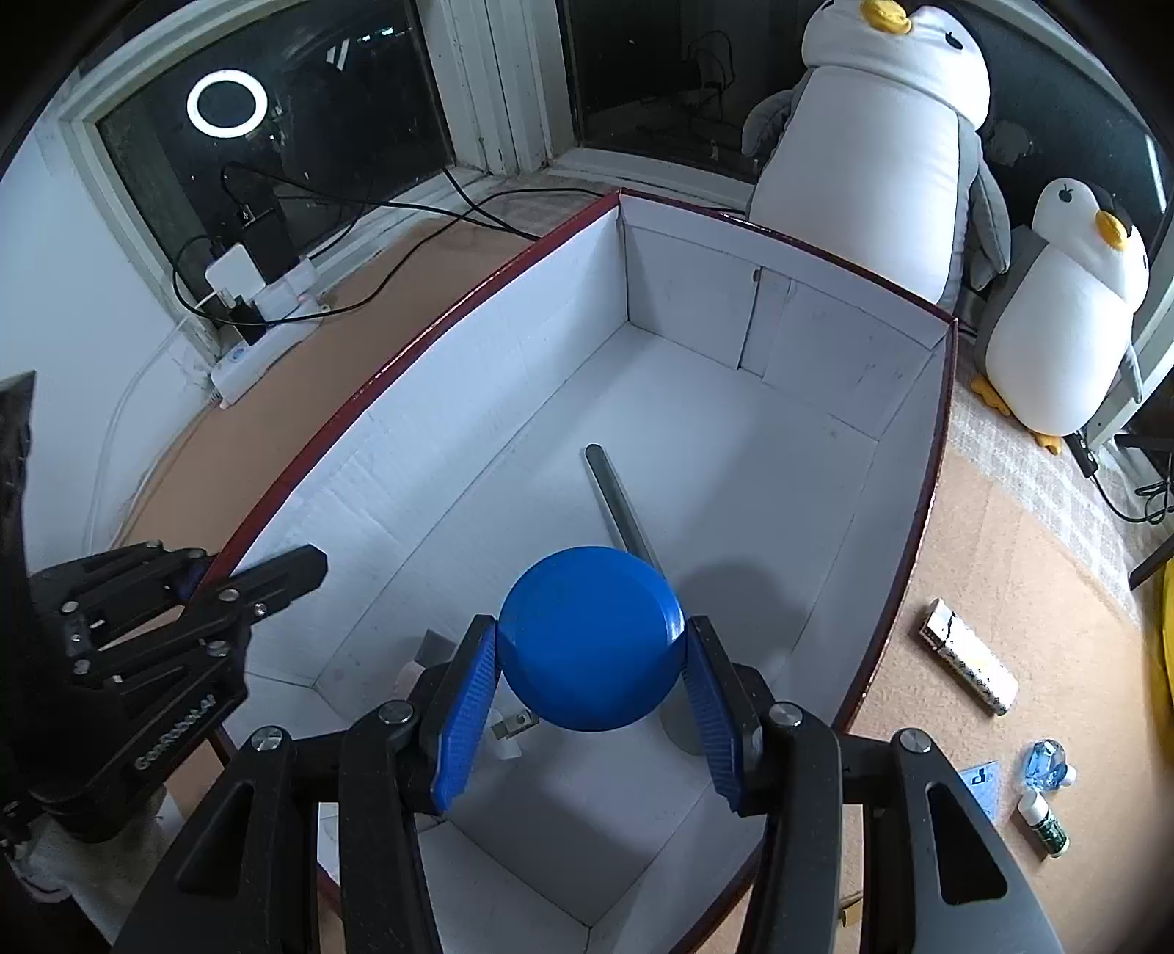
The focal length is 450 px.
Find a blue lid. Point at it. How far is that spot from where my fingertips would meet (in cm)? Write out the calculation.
Where the fingertips would meet: pixel (593, 634), depth ~ 12.9 cm
Blue lid: pixel (588, 627), depth ~ 11.1 cm
Ahead = object depth - fingertip depth = 11.1 - 12.9 = -1.8 cm
Right of the fingertips ~ -0.1 cm
Down from the fingertips ~ -0.7 cm
Distance = sqrt(ahead**2 + right**2 + down**2) = sqrt((-1.8)**2 + (-0.1)**2 + (-0.7)**2) = 1.9 cm
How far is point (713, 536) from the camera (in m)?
0.218
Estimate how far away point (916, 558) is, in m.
0.103
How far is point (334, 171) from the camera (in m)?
0.337
